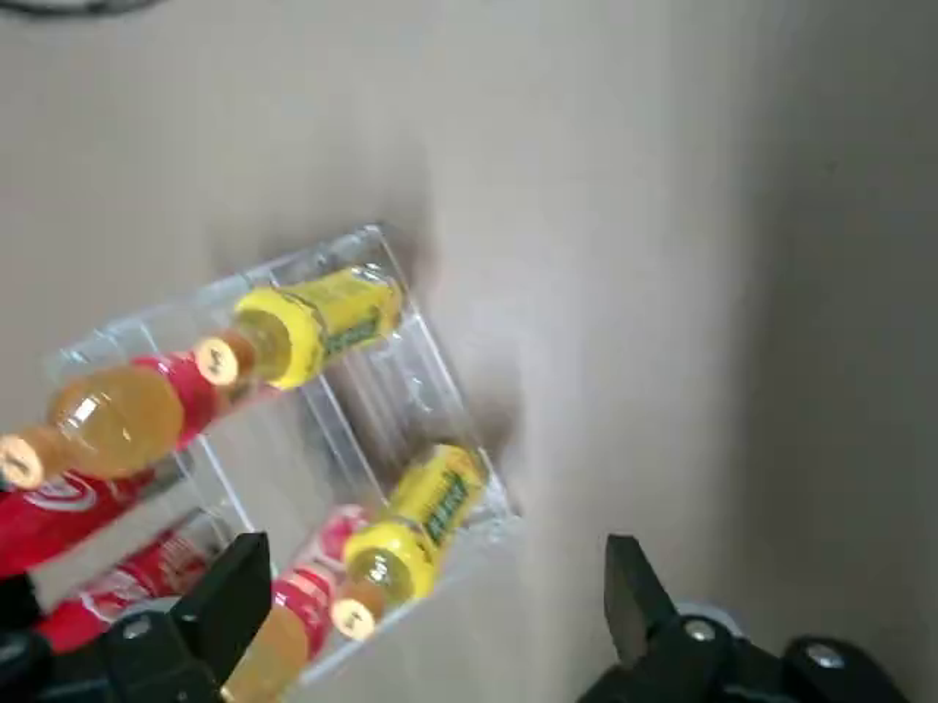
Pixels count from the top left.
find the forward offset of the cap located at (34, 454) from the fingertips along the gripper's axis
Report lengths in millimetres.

126 mm.

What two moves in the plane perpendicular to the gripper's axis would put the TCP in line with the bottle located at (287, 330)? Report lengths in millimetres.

Go 114 mm left and 43 mm up.

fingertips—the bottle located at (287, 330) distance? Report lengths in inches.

Looks like 10 in.

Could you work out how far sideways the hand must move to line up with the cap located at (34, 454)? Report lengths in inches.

Estimate: 9 in left.

